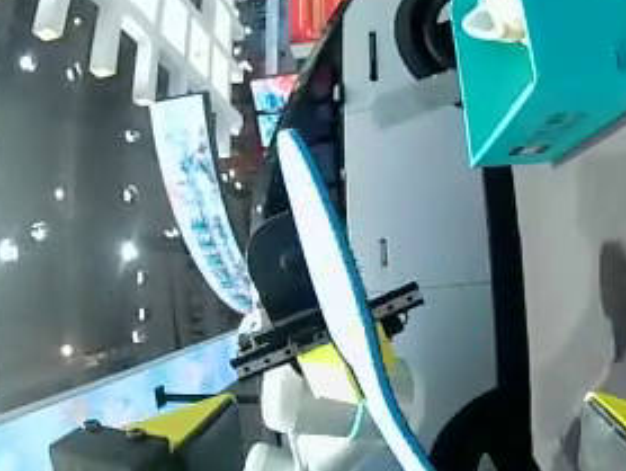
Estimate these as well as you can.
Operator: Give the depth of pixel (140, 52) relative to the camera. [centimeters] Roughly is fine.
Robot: 681 cm
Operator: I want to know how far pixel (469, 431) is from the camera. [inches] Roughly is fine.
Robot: 97 in
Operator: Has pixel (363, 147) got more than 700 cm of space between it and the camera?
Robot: no
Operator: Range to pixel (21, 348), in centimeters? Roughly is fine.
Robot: 499 cm
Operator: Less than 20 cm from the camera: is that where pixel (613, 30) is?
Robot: no
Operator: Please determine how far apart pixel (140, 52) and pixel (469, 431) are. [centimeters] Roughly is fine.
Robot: 690 cm
